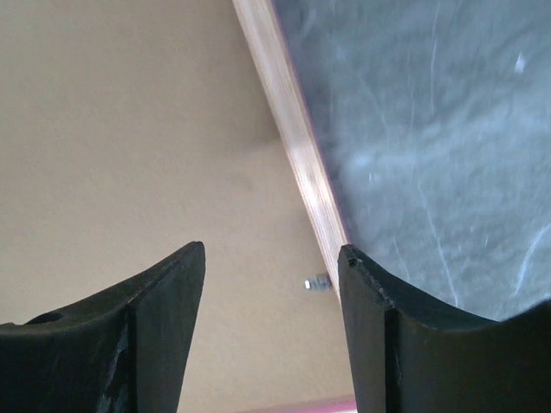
[INFO] camera depth of the point at column 424, row 172: 7.8 in
[INFO] the point at column 259, row 382 camera depth: 10.8 in
[INFO] farther from camera (the point at column 348, row 265 vs the point at column 120, row 152): The point at column 120, row 152
[INFO] the point at column 339, row 156 vs the point at column 277, row 389 nearer camera: The point at column 339, row 156
[INFO] the point at column 348, row 265 distance from the point at column 235, row 236: 4.5 in
[INFO] distance camera to the point at column 235, row 236: 8.9 in
